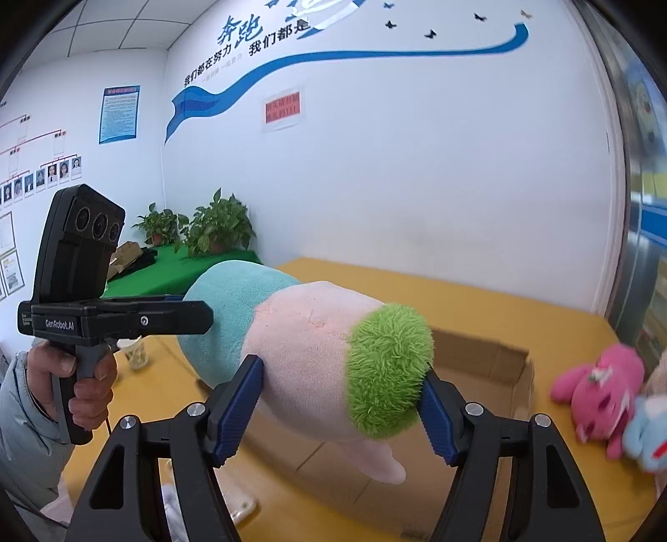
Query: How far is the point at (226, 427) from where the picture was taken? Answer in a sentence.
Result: Looking through the camera, the point at (226, 427) is about 6.8 centimetres away.
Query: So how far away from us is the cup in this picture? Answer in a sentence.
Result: As far as I can tell, the cup is 44.0 centimetres from the camera.
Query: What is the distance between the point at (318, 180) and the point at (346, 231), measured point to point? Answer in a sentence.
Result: The point at (318, 180) and the point at (346, 231) sit about 25.5 centimetres from each other.
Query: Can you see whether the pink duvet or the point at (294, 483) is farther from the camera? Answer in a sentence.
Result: I can't tell, because I don't see any pink duvet.
